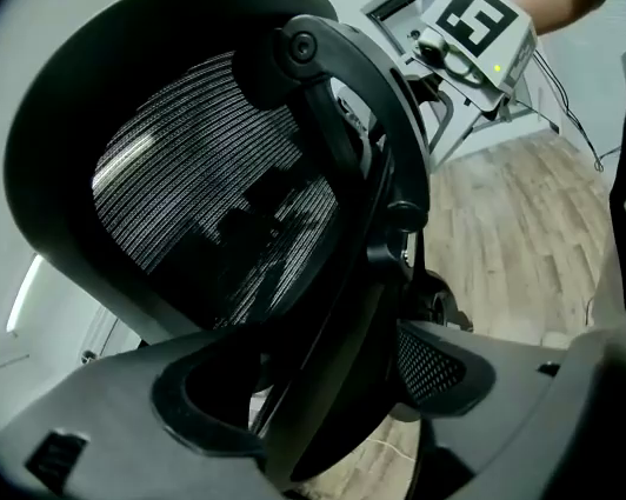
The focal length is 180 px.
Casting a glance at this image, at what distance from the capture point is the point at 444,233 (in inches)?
44.68

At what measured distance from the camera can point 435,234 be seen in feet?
3.915

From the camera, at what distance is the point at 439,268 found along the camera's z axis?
3.376 feet

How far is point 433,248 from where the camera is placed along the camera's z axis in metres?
1.147
